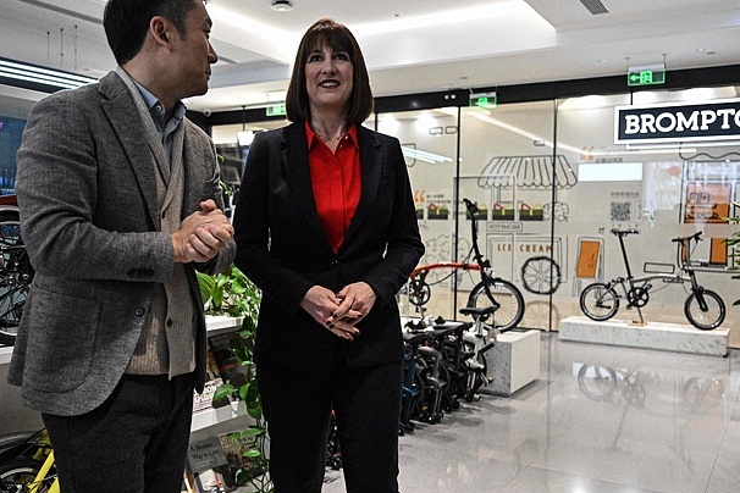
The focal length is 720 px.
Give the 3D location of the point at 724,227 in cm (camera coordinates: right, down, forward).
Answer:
(407, -22, 819)

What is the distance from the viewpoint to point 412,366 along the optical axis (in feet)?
14.8

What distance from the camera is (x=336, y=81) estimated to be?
176cm

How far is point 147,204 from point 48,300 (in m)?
0.24

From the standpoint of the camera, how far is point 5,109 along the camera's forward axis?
2.25 metres

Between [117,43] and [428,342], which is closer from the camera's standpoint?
[117,43]

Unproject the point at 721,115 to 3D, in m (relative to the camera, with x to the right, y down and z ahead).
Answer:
(3.73, -1.39, 7.61)

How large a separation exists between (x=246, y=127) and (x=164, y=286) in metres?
11.1

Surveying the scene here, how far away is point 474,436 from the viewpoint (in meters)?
4.38

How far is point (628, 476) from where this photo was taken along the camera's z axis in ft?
11.8

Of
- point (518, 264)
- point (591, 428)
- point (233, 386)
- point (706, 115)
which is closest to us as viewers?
point (233, 386)

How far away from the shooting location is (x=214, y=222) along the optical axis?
1361 mm

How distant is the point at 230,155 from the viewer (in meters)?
12.6

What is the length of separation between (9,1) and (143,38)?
6.64 metres

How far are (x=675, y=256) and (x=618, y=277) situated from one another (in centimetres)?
71

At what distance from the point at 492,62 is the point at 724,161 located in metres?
2.91

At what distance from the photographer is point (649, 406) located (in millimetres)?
5134

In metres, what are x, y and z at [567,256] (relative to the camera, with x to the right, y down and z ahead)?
(2.54, 0.13, 9.21)

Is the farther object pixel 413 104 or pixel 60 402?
pixel 413 104

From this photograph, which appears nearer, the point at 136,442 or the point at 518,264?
the point at 136,442

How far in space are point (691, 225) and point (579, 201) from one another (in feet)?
4.50

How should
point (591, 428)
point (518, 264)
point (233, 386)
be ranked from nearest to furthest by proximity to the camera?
point (233, 386) → point (591, 428) → point (518, 264)

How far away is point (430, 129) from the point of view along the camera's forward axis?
1027cm
